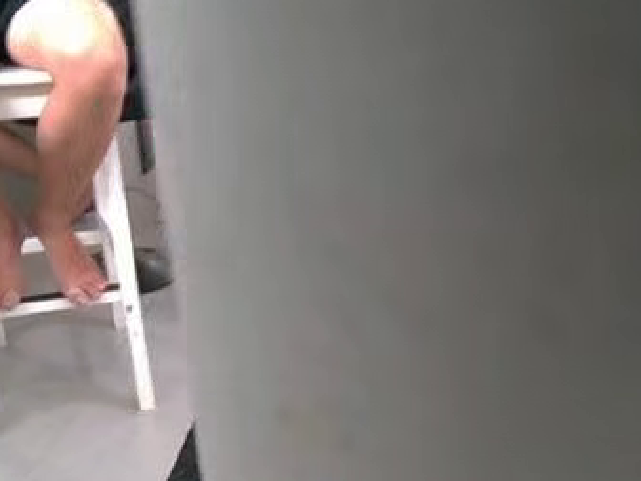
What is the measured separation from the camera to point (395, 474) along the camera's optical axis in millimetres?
50

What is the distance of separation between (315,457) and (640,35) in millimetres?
33

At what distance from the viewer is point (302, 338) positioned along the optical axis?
0.050 meters

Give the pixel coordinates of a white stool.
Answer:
(130, 285)

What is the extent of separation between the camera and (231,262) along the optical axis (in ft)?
0.170

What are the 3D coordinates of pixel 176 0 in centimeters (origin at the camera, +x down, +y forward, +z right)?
(-1.5, 5.0, -0.9)

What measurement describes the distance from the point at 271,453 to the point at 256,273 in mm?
13

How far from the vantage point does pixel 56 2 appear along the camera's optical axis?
1.205m

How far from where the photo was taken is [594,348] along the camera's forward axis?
44 mm

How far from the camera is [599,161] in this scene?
0.041 metres

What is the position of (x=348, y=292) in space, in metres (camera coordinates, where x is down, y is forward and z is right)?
(0.003, 0.048, 0.002)

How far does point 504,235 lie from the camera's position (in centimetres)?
4.4

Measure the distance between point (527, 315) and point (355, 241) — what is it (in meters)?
0.011

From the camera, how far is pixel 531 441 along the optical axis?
1.84 inches
